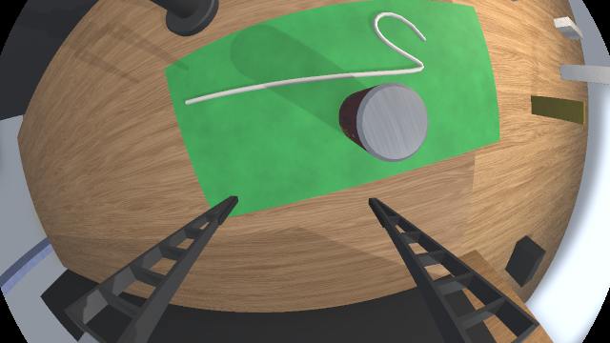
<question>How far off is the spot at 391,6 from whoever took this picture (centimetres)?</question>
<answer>21.4 centimetres</answer>
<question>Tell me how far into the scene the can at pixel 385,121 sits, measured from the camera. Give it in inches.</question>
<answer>6.4 inches</answer>
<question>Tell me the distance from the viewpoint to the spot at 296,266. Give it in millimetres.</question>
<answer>348 millimetres</answer>
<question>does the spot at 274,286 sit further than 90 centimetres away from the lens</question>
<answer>No</answer>
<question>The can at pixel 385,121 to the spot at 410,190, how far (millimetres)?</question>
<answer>187 millimetres</answer>
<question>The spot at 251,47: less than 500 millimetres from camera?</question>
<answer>Yes</answer>
